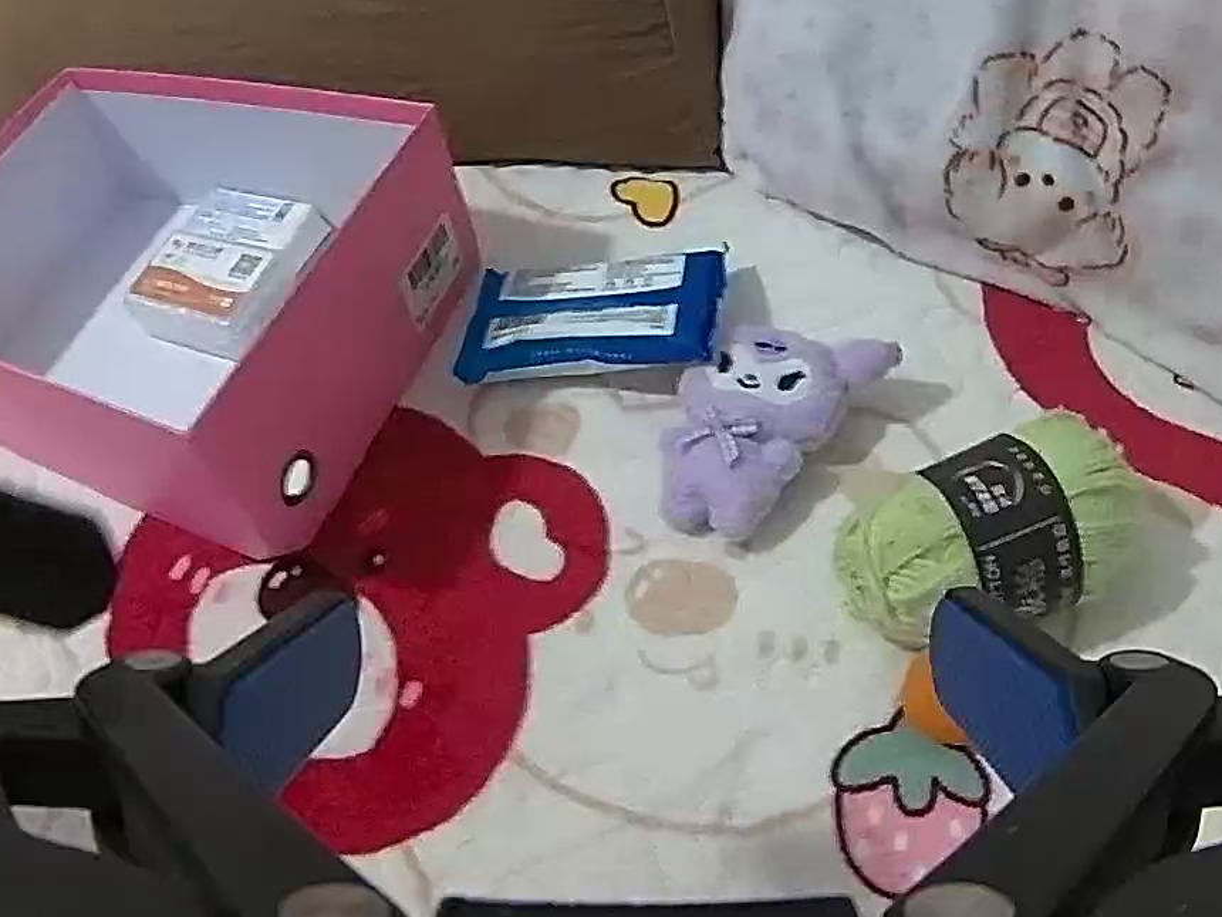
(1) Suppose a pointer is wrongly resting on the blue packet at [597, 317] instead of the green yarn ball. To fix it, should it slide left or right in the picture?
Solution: Right.
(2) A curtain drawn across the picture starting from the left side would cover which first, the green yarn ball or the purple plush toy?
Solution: The purple plush toy.
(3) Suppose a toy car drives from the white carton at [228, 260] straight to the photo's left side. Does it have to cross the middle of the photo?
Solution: No.
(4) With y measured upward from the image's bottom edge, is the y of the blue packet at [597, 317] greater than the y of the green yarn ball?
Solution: Yes.
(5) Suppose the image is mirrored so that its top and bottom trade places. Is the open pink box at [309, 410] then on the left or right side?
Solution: Left.
